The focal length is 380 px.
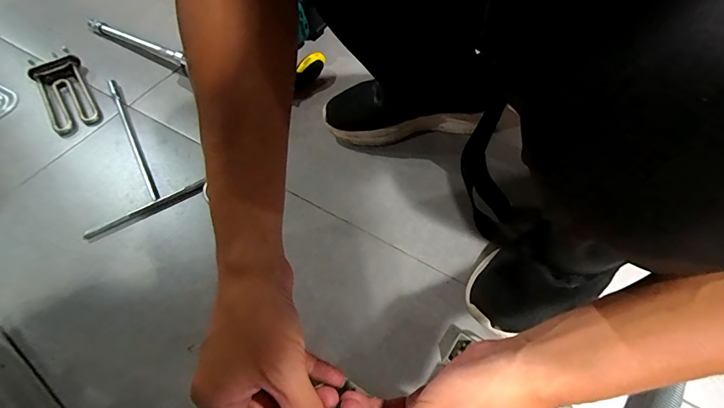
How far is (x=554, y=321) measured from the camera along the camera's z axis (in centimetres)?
23.4

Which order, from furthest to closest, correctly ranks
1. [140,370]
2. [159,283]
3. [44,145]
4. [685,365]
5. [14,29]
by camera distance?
[14,29]
[44,145]
[159,283]
[140,370]
[685,365]

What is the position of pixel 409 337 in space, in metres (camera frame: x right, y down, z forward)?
(0.051, 0.143, 0.404)

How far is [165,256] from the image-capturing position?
18.00 inches

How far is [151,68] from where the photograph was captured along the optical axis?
654 millimetres

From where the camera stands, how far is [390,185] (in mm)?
509

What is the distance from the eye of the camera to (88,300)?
0.428 metres

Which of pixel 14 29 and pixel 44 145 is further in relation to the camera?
pixel 14 29

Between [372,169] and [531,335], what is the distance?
1.092 ft

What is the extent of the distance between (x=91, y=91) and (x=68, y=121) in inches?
2.55

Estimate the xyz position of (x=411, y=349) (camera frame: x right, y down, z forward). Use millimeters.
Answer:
(52, 153, 398)

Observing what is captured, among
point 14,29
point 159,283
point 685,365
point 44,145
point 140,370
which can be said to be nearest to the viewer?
point 685,365

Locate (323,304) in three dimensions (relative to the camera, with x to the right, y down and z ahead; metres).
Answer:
(-0.043, 0.112, 0.422)

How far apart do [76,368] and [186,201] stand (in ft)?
0.712

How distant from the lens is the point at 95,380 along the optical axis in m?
0.382

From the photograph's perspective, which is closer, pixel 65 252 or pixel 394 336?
pixel 394 336

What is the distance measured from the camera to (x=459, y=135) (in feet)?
1.845

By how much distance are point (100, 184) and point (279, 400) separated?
1.499 feet

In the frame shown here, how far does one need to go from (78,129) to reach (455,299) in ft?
1.980

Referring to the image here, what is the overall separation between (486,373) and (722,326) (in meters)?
0.121

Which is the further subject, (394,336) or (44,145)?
(44,145)

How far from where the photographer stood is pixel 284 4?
23.8cm

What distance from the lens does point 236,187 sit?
0.217m
